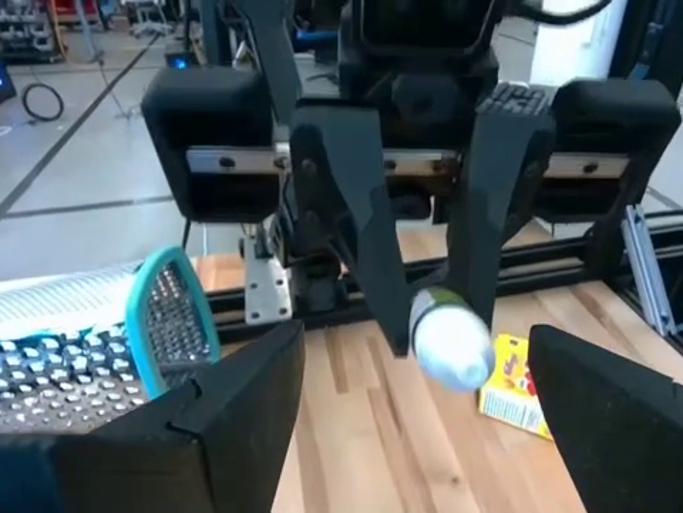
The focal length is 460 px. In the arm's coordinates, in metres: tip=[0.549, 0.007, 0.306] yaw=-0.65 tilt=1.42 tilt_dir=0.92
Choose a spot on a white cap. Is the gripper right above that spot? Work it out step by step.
White cap: at (453, 342)
Where the gripper would land: (419, 341)
Gap right in the image ~ 0.006 m
Gap up in the image ~ -0.009 m
Image right, in the arm's axes = (cos(yaw), sin(yaw)) = (cos(-0.65), sin(-0.65)) = (0.796, -0.605)
Image up, in the arm's axes = (-sin(yaw), cos(yaw)) = (0.605, 0.796)
Move = gap right * image right + gap up * image up = 0.006 * (0.796, -0.605) + (-0.009) * (0.605, 0.796) = (-0.001, -0.011) m
New position = tip + move = (0.549, 0.007) + (-0.001, -0.011) = (0.548, -0.004) m
Length of the move = sqrt((-0.001)**2 + (-0.011)**2) = 0.011 m
Lined up (within 0.02 m)? 0.011 < 0.02, so yes
